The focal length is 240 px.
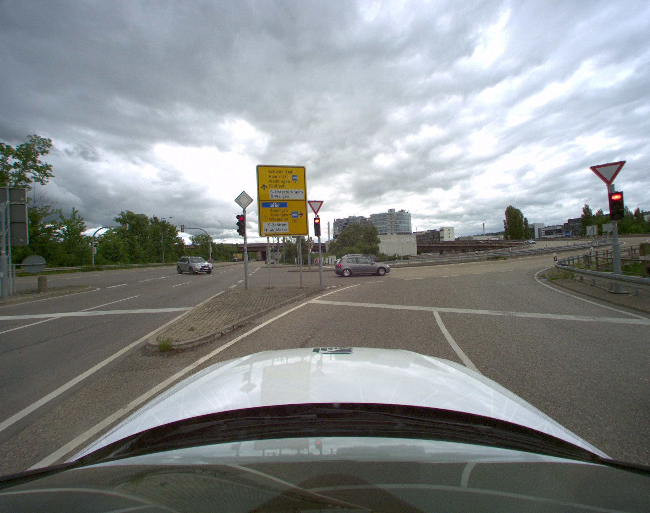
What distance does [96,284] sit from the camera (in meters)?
14.9

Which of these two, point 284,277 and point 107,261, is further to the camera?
point 107,261

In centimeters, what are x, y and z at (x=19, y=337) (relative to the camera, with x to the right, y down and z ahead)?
(-620, 163, 487)

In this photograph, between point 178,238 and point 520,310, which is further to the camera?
point 178,238

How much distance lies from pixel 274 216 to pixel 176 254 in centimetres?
6782

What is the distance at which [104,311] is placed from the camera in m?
7.08

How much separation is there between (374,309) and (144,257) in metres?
55.4

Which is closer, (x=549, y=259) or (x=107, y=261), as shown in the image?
(x=549, y=259)

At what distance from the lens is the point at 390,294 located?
9010 mm

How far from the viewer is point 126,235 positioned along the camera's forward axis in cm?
4325

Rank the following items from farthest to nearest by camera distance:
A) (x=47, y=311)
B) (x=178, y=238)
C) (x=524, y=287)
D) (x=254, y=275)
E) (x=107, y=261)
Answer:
1. (x=178, y=238)
2. (x=107, y=261)
3. (x=254, y=275)
4. (x=524, y=287)
5. (x=47, y=311)

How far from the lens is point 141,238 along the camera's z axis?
4721cm

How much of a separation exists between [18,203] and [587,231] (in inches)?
2637

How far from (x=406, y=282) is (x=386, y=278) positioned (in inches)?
102

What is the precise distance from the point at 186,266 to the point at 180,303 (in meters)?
16.9

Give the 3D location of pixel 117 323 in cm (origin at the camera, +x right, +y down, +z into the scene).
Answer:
(-506, 161, 580)

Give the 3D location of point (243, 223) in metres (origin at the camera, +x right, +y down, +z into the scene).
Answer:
(-3.78, -1.39, 10.67)

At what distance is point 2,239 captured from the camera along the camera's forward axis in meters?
9.08

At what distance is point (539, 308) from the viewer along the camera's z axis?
253 inches

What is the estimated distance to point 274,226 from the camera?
11107 millimetres

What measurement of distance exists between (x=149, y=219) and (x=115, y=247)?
1653 centimetres

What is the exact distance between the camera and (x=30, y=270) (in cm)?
1055

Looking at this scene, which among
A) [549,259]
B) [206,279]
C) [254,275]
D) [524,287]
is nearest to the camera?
[524,287]
